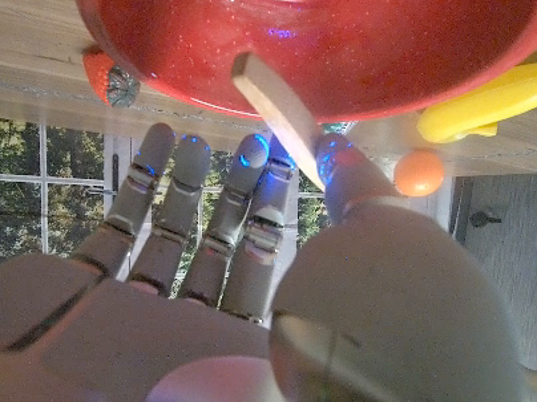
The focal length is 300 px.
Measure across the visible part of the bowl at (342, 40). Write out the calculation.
True span ~ 16.0 cm
Edge pixels: (105, 51), (533, 51)
Span in pixels = 533 - 105 = 428 px
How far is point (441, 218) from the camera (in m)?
0.890
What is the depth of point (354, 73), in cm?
17.7
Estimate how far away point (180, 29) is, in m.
0.158
